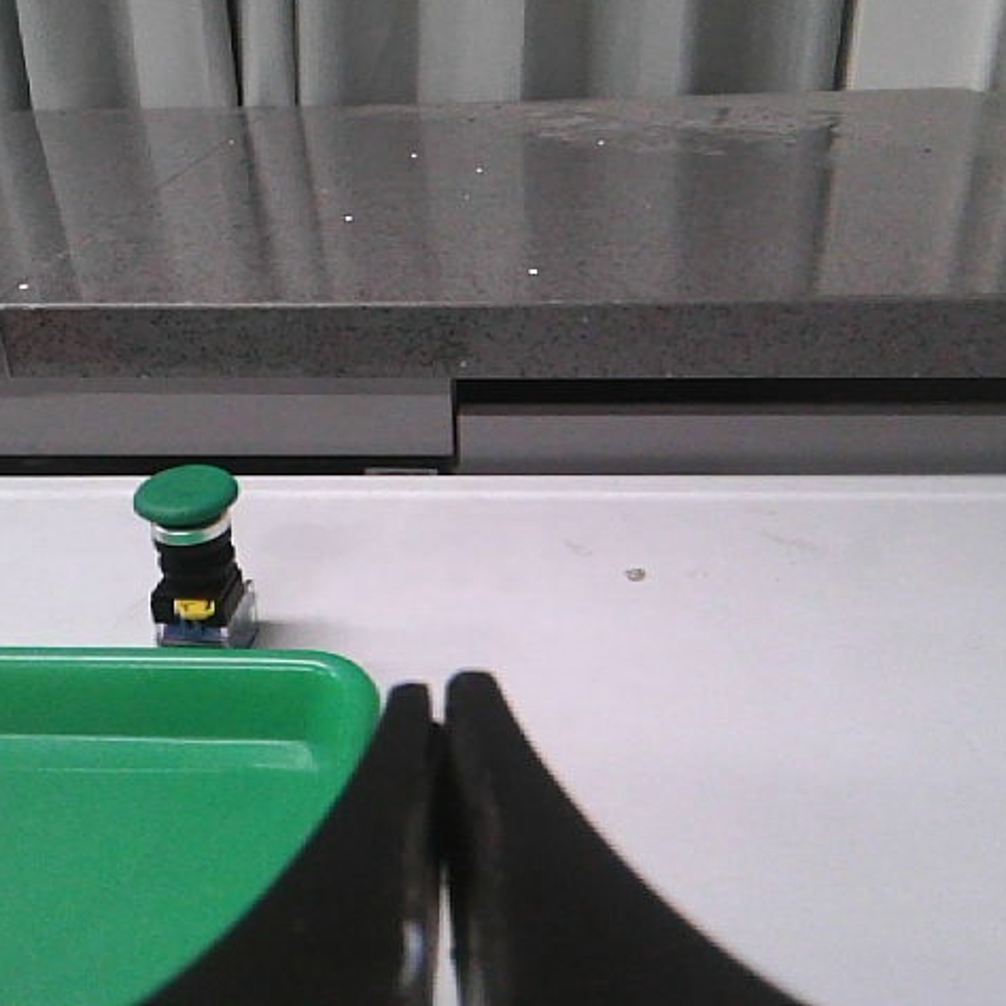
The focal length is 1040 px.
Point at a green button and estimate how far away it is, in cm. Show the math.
Position in the image: (192, 495)
Endpoints: (134, 496), (236, 496)
Apparent span = 236 - 134 = 102 px
Actual span ≈ 3.7 cm
Depth = focal length × actual span / apparent span = 1040 × 3.7 / 102 = 37.7 cm
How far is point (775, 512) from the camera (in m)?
0.50
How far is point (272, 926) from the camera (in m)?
0.07
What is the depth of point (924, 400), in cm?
51.2
